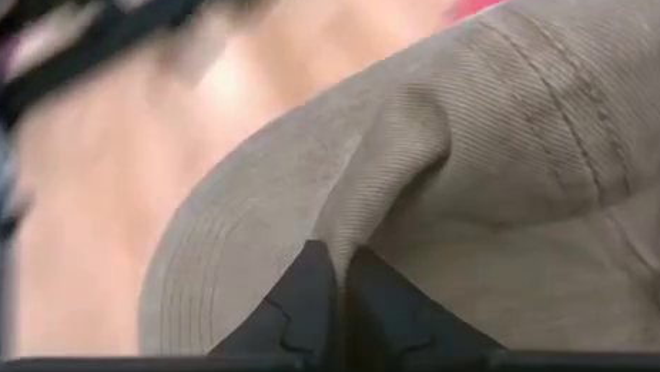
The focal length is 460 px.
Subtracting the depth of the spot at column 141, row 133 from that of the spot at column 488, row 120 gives -0.34 m.
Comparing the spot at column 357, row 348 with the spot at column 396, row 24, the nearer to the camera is the spot at column 357, row 348.
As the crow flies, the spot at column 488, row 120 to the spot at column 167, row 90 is 0.43 m.
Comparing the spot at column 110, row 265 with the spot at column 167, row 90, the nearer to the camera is the spot at column 110, row 265.
